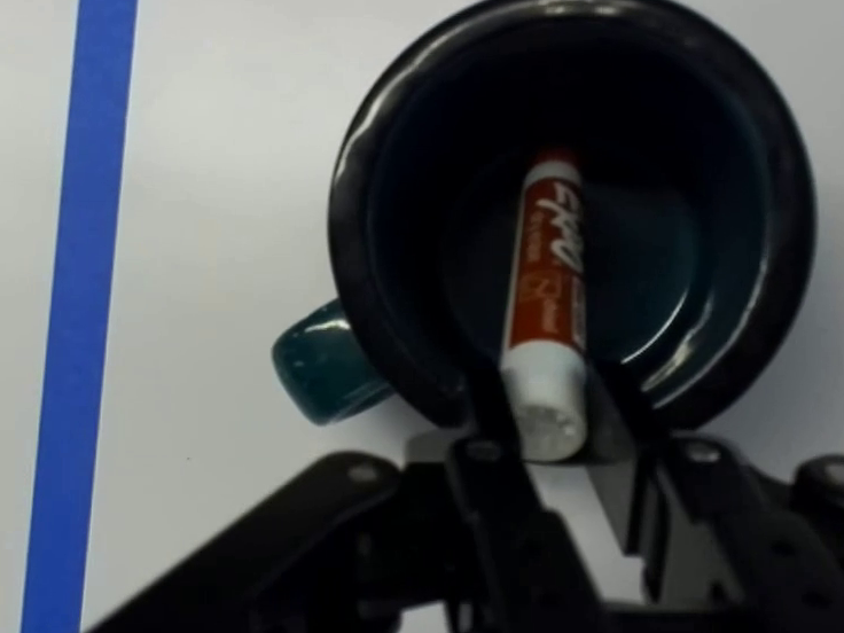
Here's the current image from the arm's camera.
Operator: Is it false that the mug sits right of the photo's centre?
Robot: No.
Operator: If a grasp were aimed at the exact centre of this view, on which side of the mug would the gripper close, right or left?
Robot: Left.
